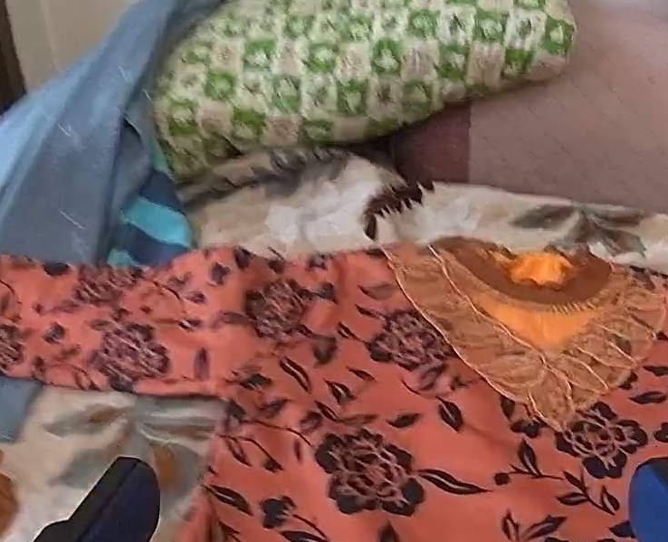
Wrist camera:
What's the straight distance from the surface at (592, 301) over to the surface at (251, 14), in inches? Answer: 20.4 in.
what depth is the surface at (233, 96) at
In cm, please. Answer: 59.8 cm.
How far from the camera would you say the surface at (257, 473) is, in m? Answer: 0.363 m.
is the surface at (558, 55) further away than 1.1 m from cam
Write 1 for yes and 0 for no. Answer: 0
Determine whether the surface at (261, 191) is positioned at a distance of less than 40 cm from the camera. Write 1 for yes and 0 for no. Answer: 0
